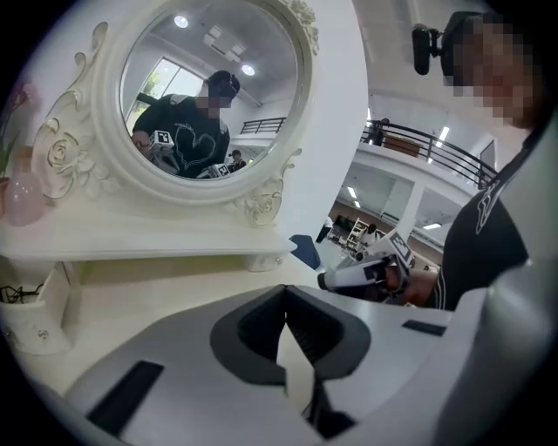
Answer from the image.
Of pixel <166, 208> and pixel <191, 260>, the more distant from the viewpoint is pixel <191, 260>.
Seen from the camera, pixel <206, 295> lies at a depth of 224 millimeters.
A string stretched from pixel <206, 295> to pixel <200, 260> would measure 118 millimeters.
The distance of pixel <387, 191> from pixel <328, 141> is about 4131 millimeters.
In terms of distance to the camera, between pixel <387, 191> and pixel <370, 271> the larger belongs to pixel <387, 191>.
